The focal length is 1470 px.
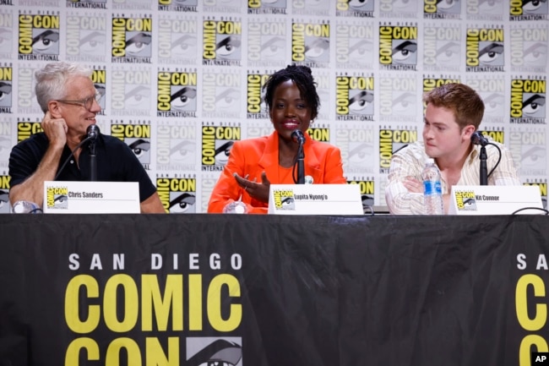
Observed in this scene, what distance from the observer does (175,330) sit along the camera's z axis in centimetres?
428

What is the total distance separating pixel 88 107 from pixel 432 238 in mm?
2340

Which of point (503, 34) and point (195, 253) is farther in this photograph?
point (503, 34)

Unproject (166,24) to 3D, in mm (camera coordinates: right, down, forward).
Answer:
(-652, -957, 8879)

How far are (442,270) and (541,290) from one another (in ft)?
1.03

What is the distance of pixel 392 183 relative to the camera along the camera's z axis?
19.7ft

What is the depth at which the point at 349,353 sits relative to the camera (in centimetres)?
436

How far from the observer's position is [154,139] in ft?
28.8

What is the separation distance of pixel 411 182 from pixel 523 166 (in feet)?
11.1

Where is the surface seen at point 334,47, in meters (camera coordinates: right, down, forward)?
(0.37, -0.84, 9.07)

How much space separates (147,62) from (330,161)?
2425mm

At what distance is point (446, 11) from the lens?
9214mm

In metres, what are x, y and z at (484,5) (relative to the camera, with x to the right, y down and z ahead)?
(1.32, -1.12, 9.24)

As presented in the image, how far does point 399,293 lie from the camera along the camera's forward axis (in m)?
4.47

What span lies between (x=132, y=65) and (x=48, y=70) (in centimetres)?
230

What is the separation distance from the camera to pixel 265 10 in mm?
8991

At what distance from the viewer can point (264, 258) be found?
442cm

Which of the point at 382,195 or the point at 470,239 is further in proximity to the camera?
the point at 382,195

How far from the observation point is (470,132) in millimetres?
6240

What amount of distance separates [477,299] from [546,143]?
482cm

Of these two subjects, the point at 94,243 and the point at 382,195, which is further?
the point at 382,195
